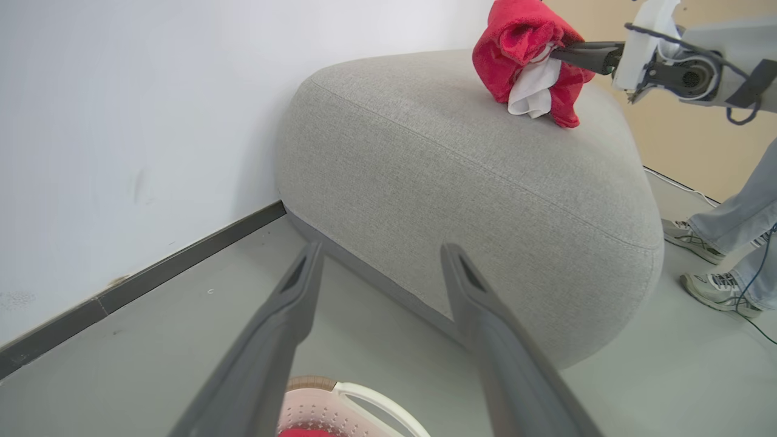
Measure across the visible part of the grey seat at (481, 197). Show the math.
True size ≈ 51.0 cm
Endpoints: (279, 138), (662, 250)
Size in the image = sqrt((662 - 279)^2 + (250 - 138)^2) = 399 px
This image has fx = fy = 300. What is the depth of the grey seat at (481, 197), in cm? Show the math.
Distance from the camera = focal length * true size / size in the image = 300 * 51.0 / 399 = 38.3 cm
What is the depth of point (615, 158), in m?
0.388
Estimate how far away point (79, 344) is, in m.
0.377
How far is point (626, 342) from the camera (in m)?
0.642
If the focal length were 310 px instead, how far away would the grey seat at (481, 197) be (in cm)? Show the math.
Distance from the camera = focal length * true size / size in the image = 310 * 51.0 / 399 = 39.6 cm
